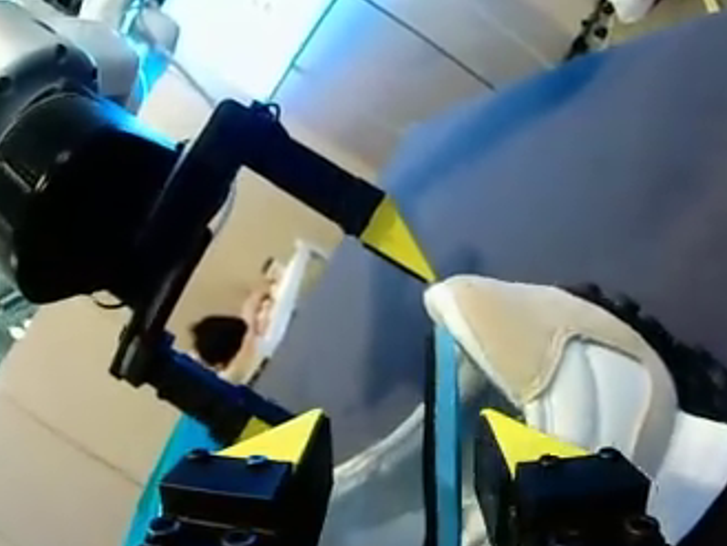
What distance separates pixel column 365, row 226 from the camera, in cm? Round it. Around 18 cm
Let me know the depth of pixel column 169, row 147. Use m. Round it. Around 0.17 m
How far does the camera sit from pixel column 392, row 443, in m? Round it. Around 0.18 m
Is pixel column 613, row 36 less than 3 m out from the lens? Yes
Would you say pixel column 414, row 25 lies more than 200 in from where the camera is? No
